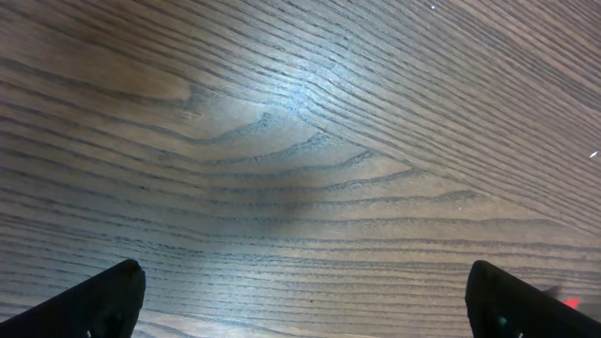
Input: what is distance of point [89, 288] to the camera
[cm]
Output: 7.3 centimetres or so.
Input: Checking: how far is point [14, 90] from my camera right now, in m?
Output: Roughly 0.126 metres.
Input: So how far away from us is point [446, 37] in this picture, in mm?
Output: It's about 168 millimetres away.
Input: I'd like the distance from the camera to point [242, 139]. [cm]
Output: Maybe 15.5 centimetres.
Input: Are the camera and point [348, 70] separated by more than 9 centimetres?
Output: yes
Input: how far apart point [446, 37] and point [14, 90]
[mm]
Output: It's about 209 millimetres.
